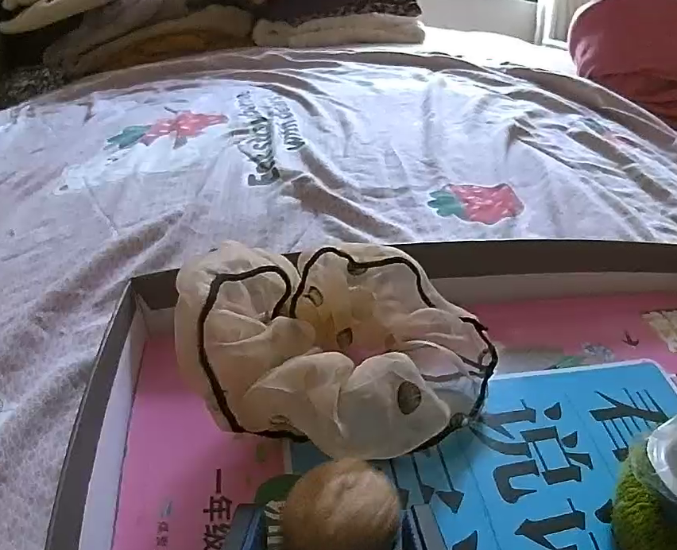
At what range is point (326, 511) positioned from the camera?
0.101 metres

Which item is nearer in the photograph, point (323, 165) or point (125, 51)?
point (323, 165)

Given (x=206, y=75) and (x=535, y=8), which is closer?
(x=206, y=75)

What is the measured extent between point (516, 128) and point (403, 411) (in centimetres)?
38.8

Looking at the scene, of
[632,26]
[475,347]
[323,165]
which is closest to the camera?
[475,347]

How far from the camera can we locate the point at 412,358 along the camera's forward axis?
0.154m

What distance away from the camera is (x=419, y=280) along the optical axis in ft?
0.582

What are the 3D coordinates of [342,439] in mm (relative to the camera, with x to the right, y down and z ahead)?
(1, 44, 126)

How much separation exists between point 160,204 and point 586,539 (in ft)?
0.976

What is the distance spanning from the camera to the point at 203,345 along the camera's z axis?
0.398ft

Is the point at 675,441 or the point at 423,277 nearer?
the point at 675,441

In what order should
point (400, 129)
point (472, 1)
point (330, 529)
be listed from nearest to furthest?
point (330, 529)
point (400, 129)
point (472, 1)

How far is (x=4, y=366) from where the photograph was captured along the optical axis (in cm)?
18.4

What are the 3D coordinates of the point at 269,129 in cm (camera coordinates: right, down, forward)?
(-5.9, -13.0, 41.9)

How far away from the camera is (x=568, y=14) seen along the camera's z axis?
2.297 meters

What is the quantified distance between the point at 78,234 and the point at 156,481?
0.649 ft

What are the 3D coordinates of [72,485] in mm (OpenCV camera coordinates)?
(-77, 55, 115)

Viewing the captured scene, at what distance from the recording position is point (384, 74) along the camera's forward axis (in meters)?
0.609

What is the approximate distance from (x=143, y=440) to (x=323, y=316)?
77 mm

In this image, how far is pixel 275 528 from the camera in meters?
0.121

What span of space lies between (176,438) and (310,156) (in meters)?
0.255

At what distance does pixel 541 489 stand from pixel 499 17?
9.721ft

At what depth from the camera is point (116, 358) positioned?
0.167 metres
